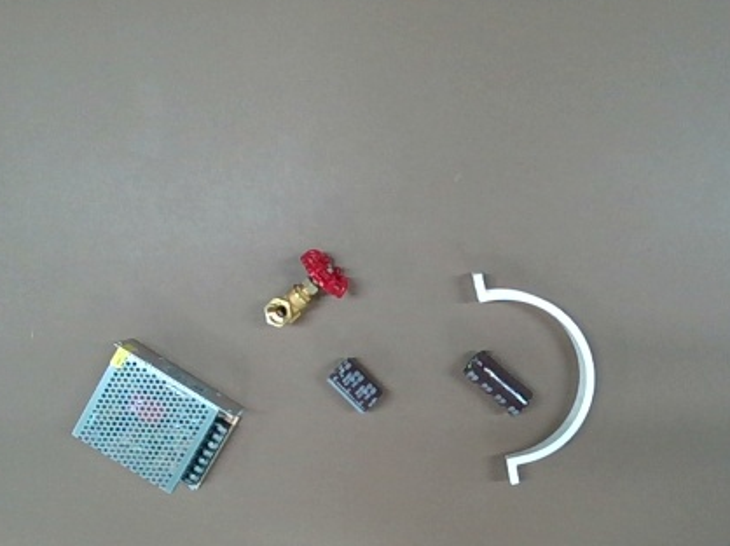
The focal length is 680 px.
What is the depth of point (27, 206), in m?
0.644
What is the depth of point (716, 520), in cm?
64.2
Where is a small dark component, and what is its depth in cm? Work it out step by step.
Pixel: (486, 372)
Edge pixels: (470, 358), (526, 405)
Size in the image = √((526 − 470)² + (405 − 358)²) = 73 px
Actual size ≈ 6.6 cm
Depth = focal length × actual size ÷ size in the image = 680 × 6.6 ÷ 73 = 61.5 cm
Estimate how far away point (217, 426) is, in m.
0.636
